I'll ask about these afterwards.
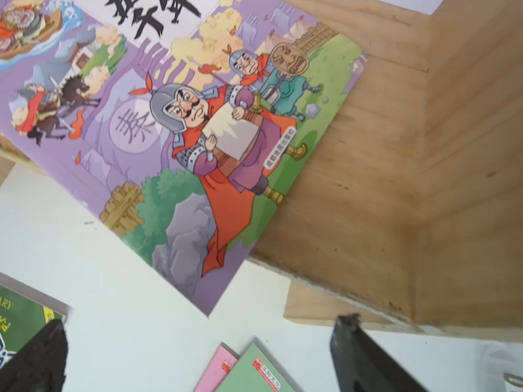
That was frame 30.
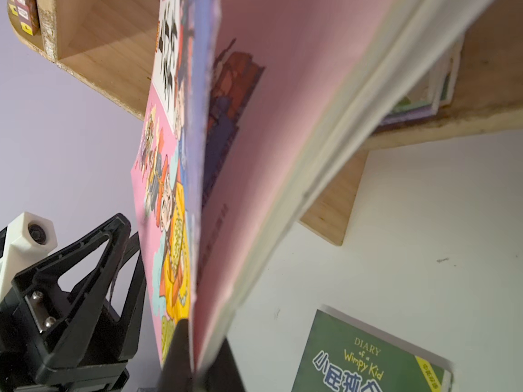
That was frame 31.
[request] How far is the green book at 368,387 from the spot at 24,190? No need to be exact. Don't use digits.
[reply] sixty-six centimetres
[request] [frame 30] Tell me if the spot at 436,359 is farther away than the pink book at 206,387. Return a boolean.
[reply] true
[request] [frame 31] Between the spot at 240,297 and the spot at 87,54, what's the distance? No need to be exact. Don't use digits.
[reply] thirty centimetres
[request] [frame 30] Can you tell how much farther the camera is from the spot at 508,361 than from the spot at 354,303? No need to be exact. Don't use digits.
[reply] twenty-two centimetres
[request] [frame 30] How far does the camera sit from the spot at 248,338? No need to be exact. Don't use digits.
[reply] thirty-four centimetres
